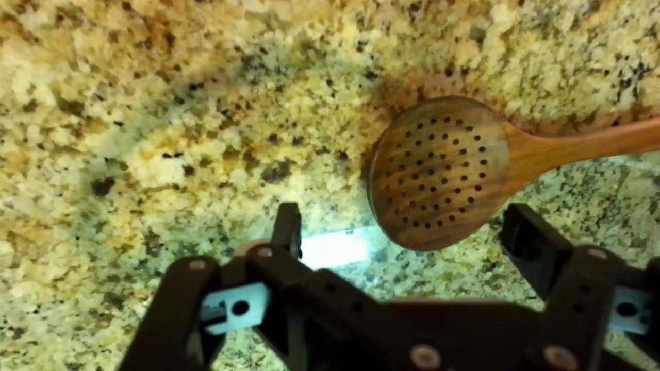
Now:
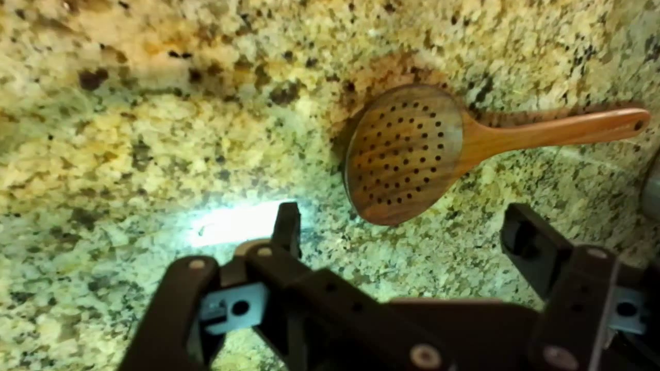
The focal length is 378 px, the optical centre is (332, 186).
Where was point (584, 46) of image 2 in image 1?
[631, 65]
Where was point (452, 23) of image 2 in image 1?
[448, 75]
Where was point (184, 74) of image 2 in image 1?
[178, 170]
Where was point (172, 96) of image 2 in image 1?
[171, 190]
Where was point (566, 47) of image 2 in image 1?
[605, 72]
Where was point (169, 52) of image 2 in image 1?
[162, 155]
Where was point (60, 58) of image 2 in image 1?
[75, 174]
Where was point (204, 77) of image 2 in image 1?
[197, 170]
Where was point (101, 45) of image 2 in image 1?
[105, 159]
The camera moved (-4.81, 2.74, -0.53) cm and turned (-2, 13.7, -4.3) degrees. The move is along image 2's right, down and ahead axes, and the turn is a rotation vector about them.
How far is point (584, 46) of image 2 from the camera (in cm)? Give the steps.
Match in image 1: (631, 65)
Lens distortion: small
With the camera's turn undone = (631, 65) rotated by (2, -13.7, 4.3) degrees = (515, 85)
Disparity in x = 515 - 584 = -69 px
Pixels from centre = 515 - 332 = 183 px
Depth = (focal length * move right - pixels from centre * move ahead) / disparity = (378 * (-4.81) - 183 * (-0.53)) / (-69) = (-1818.18 - (-96.99)) / (-69) = -1721.19 / (-69) = 24.9 cm
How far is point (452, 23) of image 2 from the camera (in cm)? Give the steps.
Match in image 1: (448, 75)
Lens distortion: small
With the camera's turn undone = (448, 75) rotated by (2, -13.7, 4.3) degrees = (363, 71)
Disparity in x = 363 - 452 = -89 px
Pixels from centre = 363 - 332 = 31 px
Depth = (focal length * move right - pixels from centre * move ahead) / disparity = (378 * (-4.81) - 31 * (-0.53)) / (-89) = (-1818.18 - (-16.43)) / (-89) = -1801.75 / (-89) = 20.2 cm
